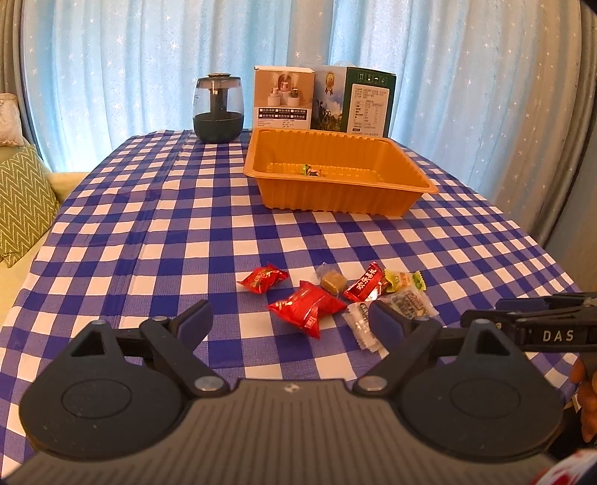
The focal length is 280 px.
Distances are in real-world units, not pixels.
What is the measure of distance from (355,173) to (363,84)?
19.6cm

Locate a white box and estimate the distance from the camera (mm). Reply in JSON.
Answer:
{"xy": [284, 99], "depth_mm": 563}

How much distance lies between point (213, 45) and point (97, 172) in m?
0.556

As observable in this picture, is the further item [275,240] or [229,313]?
[275,240]

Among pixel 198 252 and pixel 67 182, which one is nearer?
pixel 198 252

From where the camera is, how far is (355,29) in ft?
2.268

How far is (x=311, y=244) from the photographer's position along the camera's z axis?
32.9cm

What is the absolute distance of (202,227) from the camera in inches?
13.38

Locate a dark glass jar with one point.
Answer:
(219,108)

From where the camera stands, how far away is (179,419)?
0.045 metres

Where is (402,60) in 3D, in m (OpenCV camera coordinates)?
(0.349, -0.549, 0.695)

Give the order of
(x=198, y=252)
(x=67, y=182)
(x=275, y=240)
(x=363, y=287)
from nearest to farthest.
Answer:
1. (x=363, y=287)
2. (x=198, y=252)
3. (x=275, y=240)
4. (x=67, y=182)

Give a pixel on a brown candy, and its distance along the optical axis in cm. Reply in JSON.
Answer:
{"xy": [330, 281], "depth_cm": 26.6}

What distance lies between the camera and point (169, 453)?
3.6 cm

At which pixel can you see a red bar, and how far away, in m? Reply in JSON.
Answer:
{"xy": [364, 287], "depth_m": 0.257}

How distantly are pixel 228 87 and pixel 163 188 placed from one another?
32.7 centimetres

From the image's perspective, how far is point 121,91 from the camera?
2.564ft

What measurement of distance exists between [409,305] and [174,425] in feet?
0.754

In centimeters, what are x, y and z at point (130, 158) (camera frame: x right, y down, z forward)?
(-35.2, -17.1, 52.3)

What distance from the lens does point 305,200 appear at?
0.374 metres

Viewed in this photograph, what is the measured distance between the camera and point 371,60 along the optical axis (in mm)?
712

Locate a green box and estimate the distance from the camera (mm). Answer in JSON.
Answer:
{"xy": [368, 101], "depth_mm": 521}

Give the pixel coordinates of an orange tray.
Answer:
[418,185]
